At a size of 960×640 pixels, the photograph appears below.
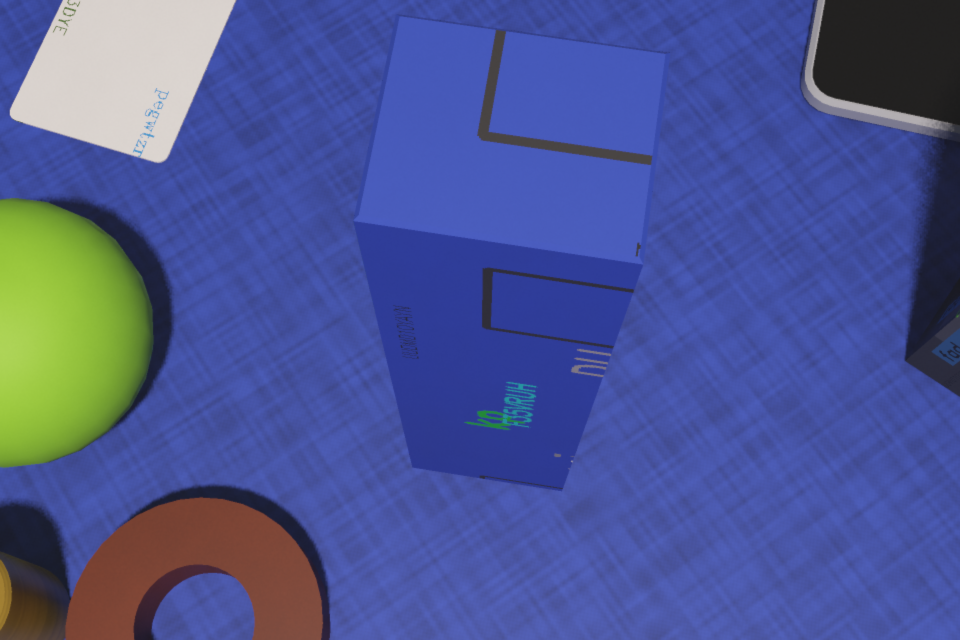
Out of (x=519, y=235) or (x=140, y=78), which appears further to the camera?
(x=140, y=78)

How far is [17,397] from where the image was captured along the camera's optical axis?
12.24 inches

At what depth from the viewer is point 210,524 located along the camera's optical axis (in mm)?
339

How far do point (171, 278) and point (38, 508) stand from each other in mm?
78

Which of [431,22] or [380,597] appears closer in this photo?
[431,22]

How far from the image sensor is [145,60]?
404 mm

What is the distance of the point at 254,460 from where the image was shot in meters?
0.364

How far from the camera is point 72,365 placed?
1.034ft

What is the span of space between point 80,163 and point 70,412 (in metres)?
0.106

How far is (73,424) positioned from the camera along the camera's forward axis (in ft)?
1.062

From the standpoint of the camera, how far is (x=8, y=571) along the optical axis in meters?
0.307

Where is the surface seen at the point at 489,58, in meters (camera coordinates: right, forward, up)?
(0.001, 0.195, 0.041)

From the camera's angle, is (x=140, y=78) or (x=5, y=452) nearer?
(x=5, y=452)

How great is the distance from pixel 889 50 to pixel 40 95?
0.272 m

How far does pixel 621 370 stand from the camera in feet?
1.224

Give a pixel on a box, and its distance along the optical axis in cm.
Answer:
[505,236], 18.6 cm

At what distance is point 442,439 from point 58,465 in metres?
0.121

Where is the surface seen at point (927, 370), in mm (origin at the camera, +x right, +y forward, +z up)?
(132, 369, -15)
